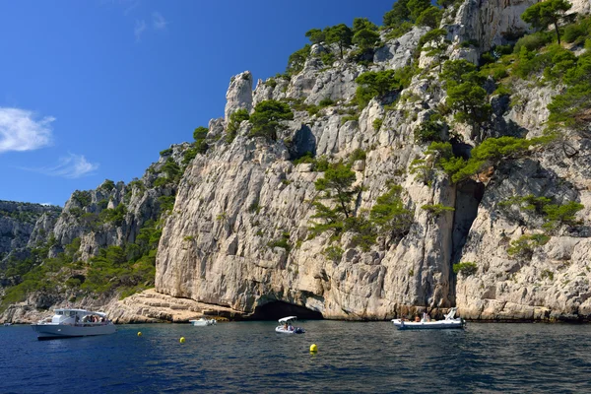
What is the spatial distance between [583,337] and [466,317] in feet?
62.5

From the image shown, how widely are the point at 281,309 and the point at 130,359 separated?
46897mm

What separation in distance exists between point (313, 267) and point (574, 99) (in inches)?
1650

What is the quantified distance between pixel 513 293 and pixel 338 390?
3511 centimetres

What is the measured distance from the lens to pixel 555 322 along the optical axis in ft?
138

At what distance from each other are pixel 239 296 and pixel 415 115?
139ft

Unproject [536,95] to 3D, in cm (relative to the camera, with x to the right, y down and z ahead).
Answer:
(3611, -1529, 6184)

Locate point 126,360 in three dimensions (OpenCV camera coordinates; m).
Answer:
(-13.13, 12.67, 32.06)

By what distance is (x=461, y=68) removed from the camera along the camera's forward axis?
69.9m

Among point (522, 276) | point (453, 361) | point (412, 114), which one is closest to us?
point (453, 361)

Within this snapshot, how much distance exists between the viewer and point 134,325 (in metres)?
70.2

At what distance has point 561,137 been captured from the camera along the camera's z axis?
51.6 meters

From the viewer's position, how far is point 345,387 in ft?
65.7

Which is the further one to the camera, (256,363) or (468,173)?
(468,173)

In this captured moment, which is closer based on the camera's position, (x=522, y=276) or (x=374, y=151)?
(x=522, y=276)

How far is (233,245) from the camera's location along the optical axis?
75.4 m

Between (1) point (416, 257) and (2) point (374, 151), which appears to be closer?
(1) point (416, 257)

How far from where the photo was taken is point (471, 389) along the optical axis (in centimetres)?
1881

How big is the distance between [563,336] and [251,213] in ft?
180

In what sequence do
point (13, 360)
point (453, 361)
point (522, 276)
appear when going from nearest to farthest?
point (453, 361) → point (13, 360) → point (522, 276)

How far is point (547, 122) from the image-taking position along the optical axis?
53.4 m

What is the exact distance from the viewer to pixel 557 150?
174 ft

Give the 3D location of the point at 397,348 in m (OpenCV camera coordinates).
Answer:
(7.79, 11.56, 31.53)
